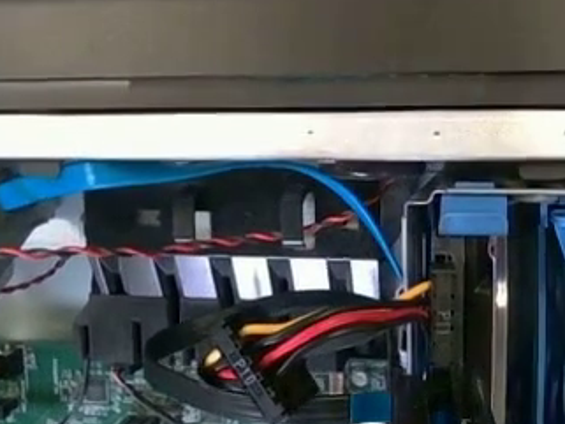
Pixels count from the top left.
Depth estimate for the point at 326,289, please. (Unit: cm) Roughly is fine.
24 centimeters.
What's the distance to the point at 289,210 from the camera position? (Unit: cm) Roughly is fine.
22 centimeters.
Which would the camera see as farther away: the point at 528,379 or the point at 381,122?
The point at 528,379.
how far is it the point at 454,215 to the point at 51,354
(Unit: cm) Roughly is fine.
26 centimeters.
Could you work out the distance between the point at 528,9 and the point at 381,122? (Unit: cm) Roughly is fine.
4 centimeters.
